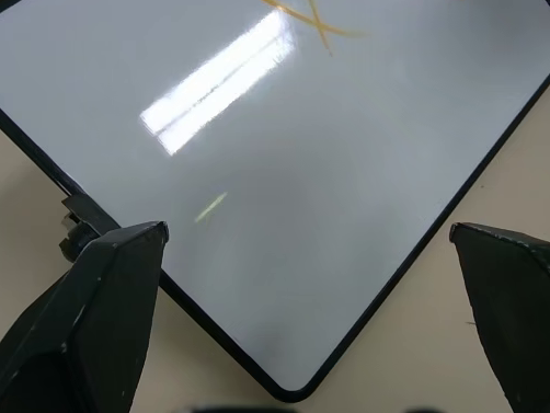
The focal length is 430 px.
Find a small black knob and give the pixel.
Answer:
[73, 230]

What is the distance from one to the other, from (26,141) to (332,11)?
14.5 cm

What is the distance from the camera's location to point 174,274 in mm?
163

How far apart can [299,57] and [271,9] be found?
0.025 m

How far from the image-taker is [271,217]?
182 mm

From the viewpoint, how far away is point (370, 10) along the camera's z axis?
214 millimetres

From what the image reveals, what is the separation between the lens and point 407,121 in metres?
0.218

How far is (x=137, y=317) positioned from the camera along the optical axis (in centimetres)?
8.3

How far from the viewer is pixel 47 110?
150mm

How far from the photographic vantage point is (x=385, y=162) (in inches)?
8.25

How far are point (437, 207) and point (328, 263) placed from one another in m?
0.072

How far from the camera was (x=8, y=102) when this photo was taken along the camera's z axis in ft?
0.475

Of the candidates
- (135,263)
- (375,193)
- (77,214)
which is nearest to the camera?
(135,263)

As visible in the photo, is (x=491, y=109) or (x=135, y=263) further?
(x=491, y=109)

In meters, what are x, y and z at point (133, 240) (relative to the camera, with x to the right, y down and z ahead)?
(-0.027, 0.007, 0.083)

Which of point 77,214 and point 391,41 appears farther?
point 391,41

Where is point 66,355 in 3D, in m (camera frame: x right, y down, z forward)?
(-0.028, 0.020, 0.059)

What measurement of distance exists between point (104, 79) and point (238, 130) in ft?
0.180
